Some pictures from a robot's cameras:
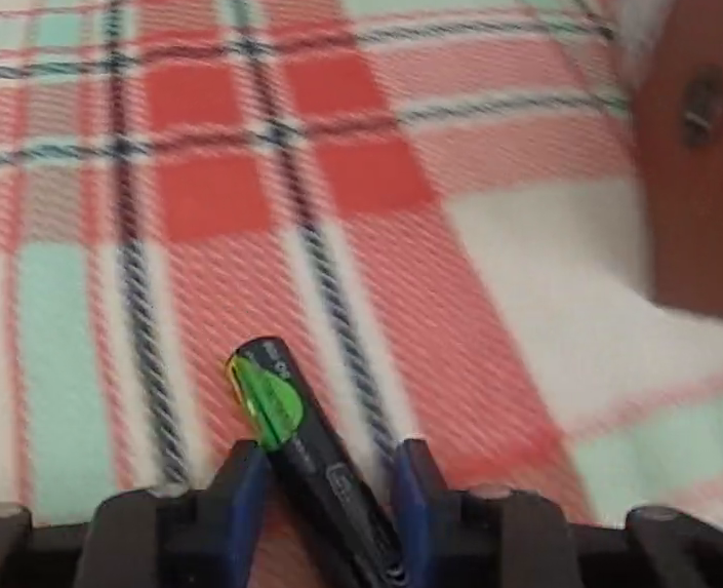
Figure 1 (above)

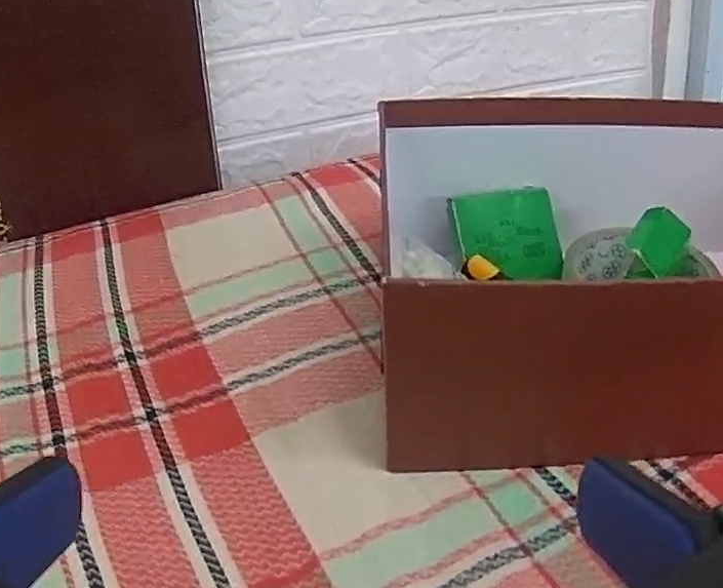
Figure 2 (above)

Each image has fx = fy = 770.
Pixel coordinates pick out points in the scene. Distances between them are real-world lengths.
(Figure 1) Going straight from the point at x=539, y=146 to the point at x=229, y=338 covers 12.9 centimeters.
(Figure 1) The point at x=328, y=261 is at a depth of 20.7 centimeters.
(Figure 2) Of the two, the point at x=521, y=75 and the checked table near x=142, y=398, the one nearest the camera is the checked table near x=142, y=398.
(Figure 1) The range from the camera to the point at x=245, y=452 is 13.2 centimeters.
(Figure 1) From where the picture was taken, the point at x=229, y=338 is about 18.5 centimeters away.
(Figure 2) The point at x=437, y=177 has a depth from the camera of 45.0 centimeters.
